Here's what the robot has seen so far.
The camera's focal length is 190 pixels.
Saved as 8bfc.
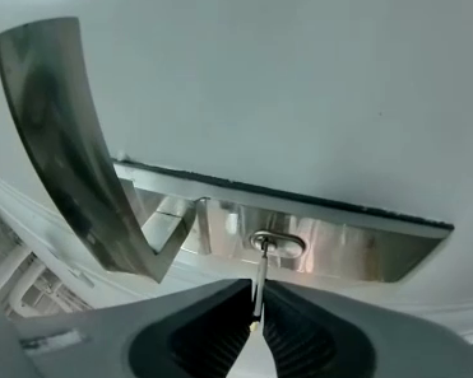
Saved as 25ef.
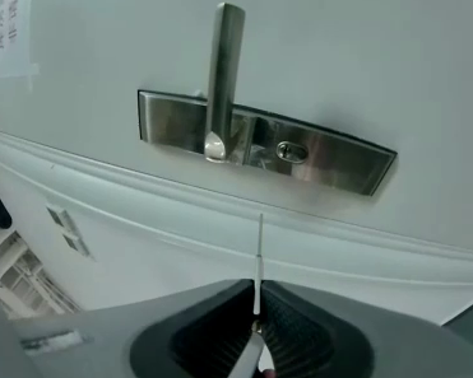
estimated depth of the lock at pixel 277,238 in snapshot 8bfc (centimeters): 11.7
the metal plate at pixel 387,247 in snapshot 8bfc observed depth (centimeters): 9.2
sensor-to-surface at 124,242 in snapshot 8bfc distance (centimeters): 7.9
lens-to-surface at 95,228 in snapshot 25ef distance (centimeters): 41.7
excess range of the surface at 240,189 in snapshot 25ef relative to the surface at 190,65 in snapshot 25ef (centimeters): 7.8
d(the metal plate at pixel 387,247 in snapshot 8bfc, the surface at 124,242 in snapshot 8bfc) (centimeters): 13.9
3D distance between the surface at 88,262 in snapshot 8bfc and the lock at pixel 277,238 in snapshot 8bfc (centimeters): 30.1
